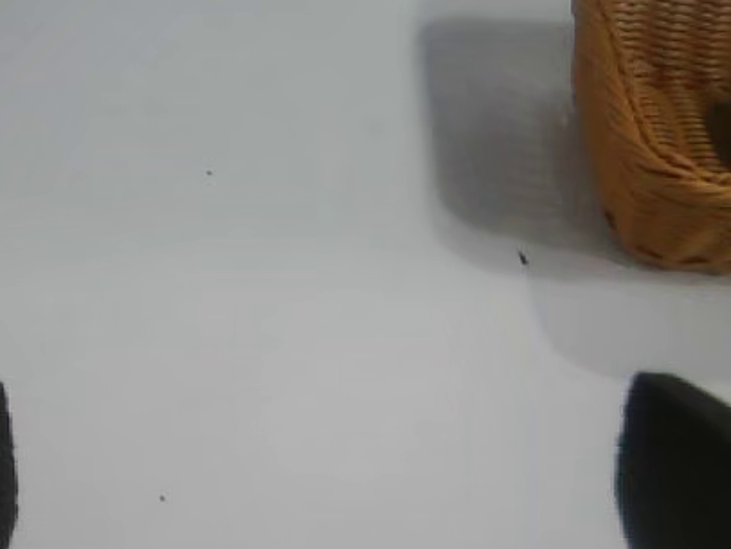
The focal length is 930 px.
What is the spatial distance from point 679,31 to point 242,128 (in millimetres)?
254

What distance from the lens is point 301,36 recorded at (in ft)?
1.844

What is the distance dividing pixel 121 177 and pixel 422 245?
0.160 meters

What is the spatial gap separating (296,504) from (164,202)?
0.575ft

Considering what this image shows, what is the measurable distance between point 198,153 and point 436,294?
0.150 metres

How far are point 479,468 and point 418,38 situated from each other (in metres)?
0.284

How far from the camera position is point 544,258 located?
18.81 inches

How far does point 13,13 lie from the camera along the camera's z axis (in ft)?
1.799

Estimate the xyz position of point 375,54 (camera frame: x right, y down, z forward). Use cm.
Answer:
(0.6, -13.3, 55.9)

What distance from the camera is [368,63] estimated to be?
553 millimetres

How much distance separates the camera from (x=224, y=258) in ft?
1.496

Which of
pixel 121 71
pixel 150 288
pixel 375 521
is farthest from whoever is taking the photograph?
pixel 121 71

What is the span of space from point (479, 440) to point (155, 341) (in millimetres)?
152

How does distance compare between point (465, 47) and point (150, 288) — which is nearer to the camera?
point (150, 288)

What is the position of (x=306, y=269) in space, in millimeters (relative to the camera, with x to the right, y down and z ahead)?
(-29, -3, 458)

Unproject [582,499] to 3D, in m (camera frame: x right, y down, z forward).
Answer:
(0.091, 0.095, 0.402)

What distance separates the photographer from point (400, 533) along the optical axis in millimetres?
383

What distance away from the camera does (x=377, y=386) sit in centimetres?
42.3

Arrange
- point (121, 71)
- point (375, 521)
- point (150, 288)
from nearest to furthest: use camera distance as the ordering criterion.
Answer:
point (375, 521)
point (150, 288)
point (121, 71)

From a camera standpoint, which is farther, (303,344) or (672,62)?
(672,62)

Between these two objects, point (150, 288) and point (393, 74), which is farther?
point (393, 74)

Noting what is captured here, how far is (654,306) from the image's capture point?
0.467m

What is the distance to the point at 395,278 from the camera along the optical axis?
46.1 cm
